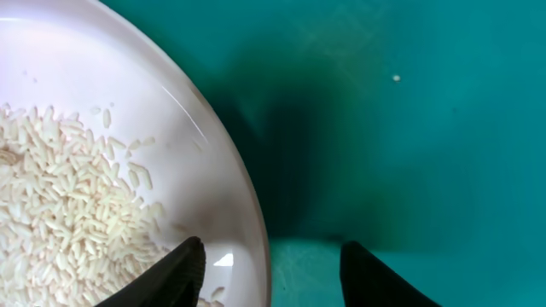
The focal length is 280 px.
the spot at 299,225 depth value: 105 mm.
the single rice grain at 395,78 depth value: 92 mm.
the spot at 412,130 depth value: 95 mm.
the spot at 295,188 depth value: 102 mm.
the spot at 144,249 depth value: 103 mm.
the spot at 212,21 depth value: 93 mm.
